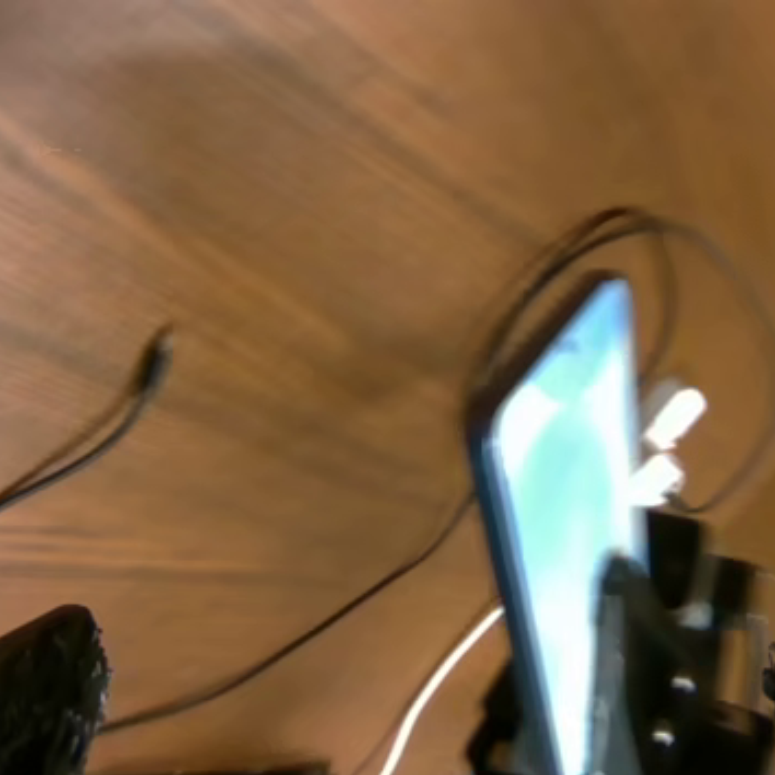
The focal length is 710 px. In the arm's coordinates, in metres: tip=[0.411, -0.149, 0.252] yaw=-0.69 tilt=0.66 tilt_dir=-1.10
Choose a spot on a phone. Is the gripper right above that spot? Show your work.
Phone: pixel (552, 414)
Where the gripper would land: (41, 112)
Gap right in the picture: about 0.058 m
Gap up in the picture: about -0.018 m
Picture right, in the arm's axes = (cos(yaw), sin(yaw)) = (cos(-0.69), sin(-0.69)) = (0.771, -0.637)
Picture up, in the arm's axes = (-sin(yaw), cos(yaw)) = (0.637, 0.771)
Move = gap right * picture right + gap up * picture up = 0.058 * (0.771, -0.637) + (-0.018) * (0.637, 0.771) = (0.033, -0.051) m
Goal = tip + move = (0.411, -0.149) + (0.033, -0.051) = (0.444, -0.200) m
Length of the move = sqrt(0.033^2 + (-0.051)^2) = 0.061 m
Lined up (within 0.02 m)? 0.061 >= 0.02, so no
